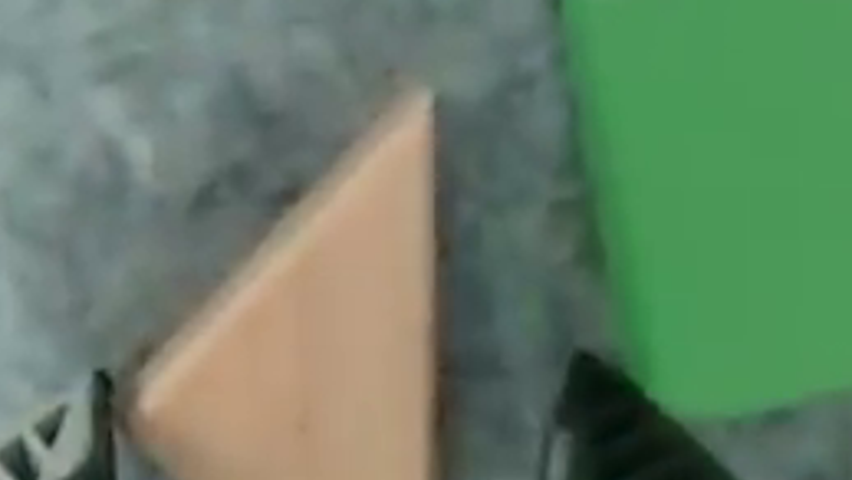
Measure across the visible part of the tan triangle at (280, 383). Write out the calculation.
Real size: about 2.3 cm
Edges: (135, 386), (438, 381)
Size in pixels = sqrt((438 - 135)^2 + (386 - 381)^2) = 303 px
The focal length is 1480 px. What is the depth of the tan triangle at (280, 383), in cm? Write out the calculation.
Distance from the camera = focal length * real size / size in pixels = 1480 * 2.3 / 303 = 11.2 cm
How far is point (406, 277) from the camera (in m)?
0.111
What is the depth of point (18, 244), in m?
0.118
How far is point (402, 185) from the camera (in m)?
0.109
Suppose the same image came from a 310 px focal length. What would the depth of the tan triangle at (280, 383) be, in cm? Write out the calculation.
Distance from the camera = focal length * real size / size in pixels = 310 * 2.3 / 303 = 2.4 cm
